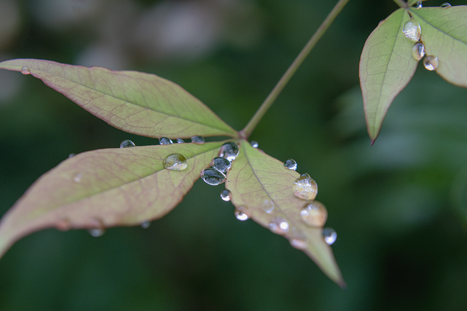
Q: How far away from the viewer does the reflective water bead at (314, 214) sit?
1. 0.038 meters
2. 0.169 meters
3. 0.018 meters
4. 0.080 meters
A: 4
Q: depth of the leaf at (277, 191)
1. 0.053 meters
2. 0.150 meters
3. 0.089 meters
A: 3
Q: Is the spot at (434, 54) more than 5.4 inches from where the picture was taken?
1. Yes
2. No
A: 2
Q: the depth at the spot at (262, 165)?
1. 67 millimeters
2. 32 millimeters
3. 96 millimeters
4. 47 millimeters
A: 3
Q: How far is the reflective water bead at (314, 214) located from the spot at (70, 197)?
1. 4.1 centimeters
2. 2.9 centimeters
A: 1
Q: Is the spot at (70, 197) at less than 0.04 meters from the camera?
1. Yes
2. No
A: 2
